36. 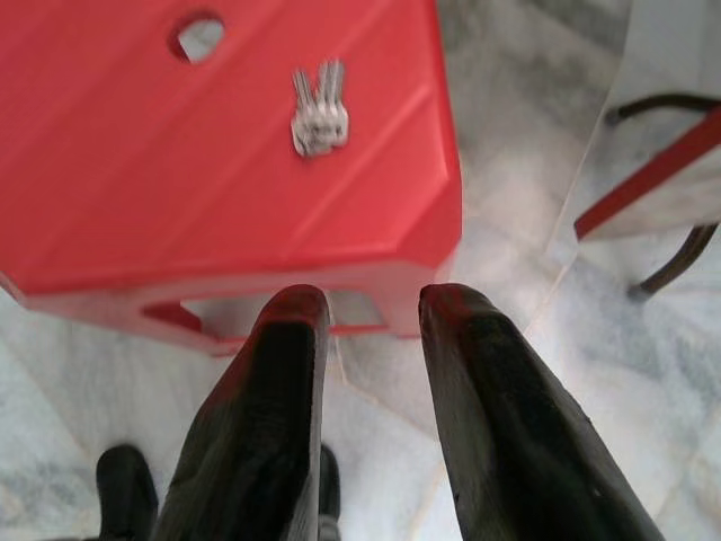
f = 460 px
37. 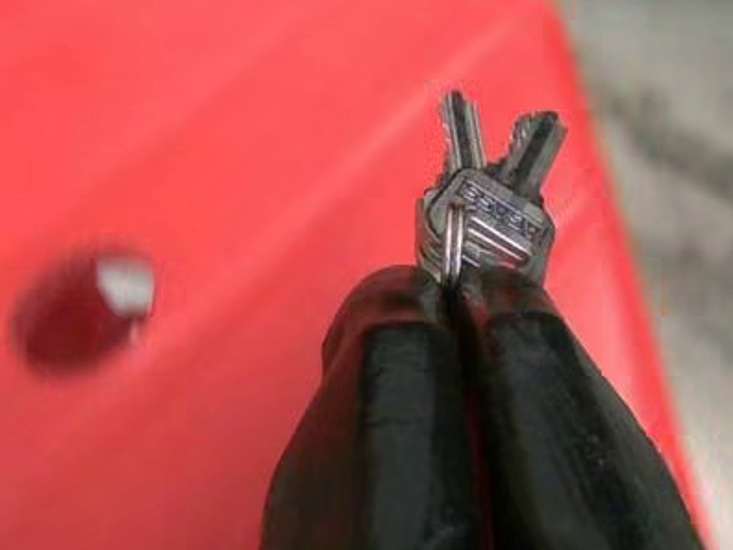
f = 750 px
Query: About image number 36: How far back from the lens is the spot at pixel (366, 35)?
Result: roughly 0.239 metres
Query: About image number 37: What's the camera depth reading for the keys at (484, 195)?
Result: roughly 0.101 metres
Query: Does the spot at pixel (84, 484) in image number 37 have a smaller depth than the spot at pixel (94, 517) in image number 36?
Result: yes
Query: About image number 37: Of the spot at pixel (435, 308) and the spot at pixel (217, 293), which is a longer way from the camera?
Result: the spot at pixel (217, 293)
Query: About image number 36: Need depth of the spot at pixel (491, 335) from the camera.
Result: roughly 0.067 metres
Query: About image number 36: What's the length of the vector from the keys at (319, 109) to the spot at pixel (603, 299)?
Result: roughly 0.575 metres
